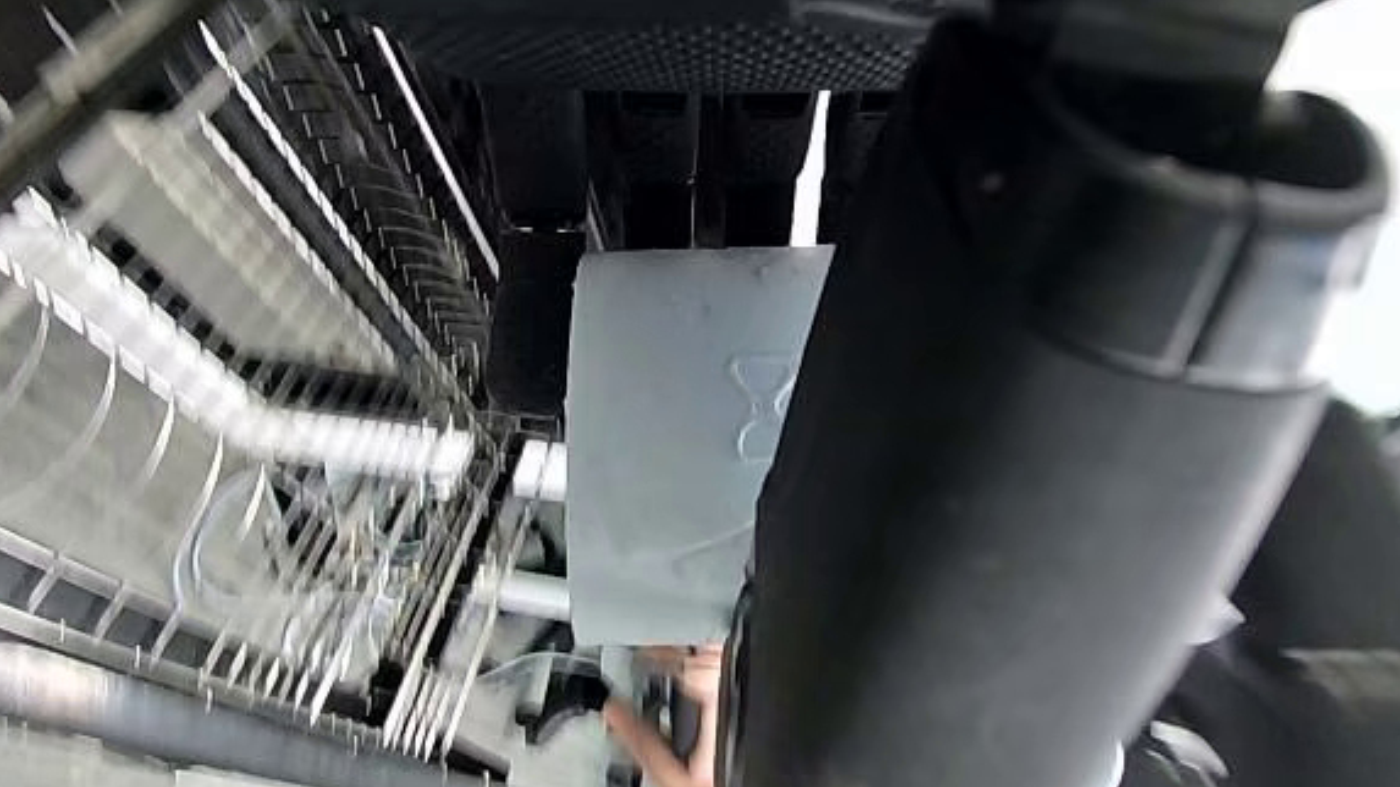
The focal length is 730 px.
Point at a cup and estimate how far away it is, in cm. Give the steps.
Pixel: (675, 438)
Endpoints: (677, 641), (703, 251)
Size in pixels = sqrt((703 - 677)^2 + (641 - 251)^2) = 391 px
Physical size ≈ 5.7 cm
Distance from the camera = focal length * physical size / size in pixels = 730 * 5.7 / 391 = 10.6 cm
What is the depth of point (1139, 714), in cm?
5.9
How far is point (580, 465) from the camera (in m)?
0.105
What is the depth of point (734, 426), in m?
0.102
